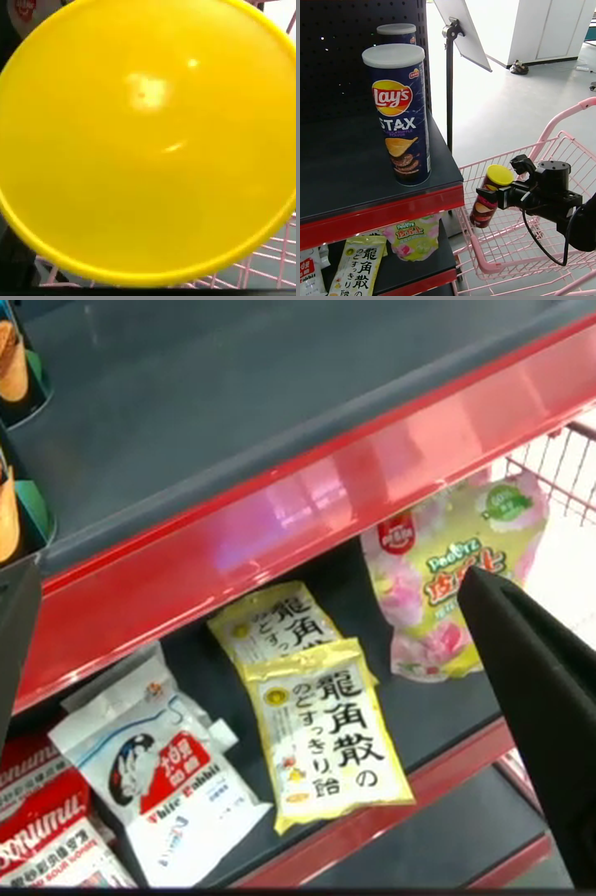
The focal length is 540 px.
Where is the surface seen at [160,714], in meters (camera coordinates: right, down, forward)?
(-0.146, 0.124, 0.562)

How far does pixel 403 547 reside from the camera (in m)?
0.526

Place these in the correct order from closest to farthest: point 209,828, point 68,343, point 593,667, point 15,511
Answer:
point 593,667
point 15,511
point 68,343
point 209,828

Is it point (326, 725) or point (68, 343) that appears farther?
point (326, 725)

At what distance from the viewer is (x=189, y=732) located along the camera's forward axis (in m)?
0.551

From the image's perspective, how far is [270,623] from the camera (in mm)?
664

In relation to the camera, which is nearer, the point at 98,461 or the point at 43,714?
the point at 98,461

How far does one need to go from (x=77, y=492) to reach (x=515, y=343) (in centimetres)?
19.5

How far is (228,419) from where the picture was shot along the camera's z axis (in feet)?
0.775

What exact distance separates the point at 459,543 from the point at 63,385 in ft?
1.221

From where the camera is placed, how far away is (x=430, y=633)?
0.566m

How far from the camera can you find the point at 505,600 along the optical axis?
4.87 inches

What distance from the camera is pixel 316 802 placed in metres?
0.519

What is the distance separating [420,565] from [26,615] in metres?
0.451

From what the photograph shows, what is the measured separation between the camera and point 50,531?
199 mm

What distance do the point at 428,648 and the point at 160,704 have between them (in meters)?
0.284

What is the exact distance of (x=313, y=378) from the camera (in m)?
0.250

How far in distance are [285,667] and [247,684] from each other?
0.153 feet

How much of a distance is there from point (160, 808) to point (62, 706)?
0.602ft

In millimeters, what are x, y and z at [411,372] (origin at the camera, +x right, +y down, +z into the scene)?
(46, -94, 239)

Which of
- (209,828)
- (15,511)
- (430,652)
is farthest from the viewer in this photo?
(430,652)

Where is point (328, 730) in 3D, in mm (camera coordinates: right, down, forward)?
(29, 134, 565)

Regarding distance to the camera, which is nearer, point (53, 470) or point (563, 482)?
point (53, 470)
